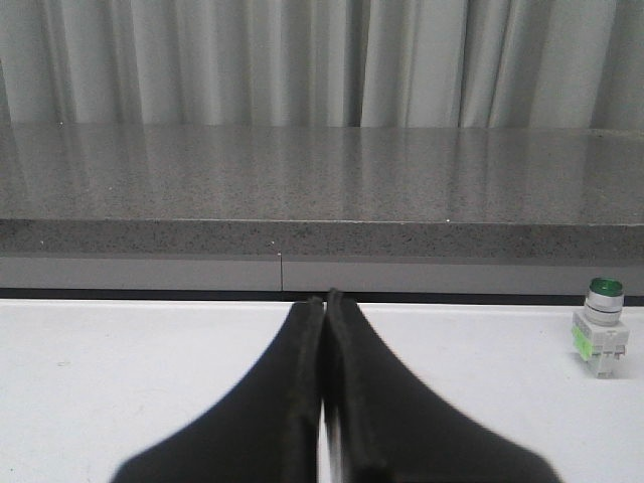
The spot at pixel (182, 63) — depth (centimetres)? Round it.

108 centimetres

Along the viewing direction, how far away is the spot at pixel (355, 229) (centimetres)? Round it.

51 centimetres

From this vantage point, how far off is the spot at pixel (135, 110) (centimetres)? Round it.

111 centimetres

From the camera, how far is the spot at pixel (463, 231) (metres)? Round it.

0.51 metres

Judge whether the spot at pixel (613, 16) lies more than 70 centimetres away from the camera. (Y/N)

Y

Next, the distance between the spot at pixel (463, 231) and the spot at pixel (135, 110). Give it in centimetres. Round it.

87 centimetres

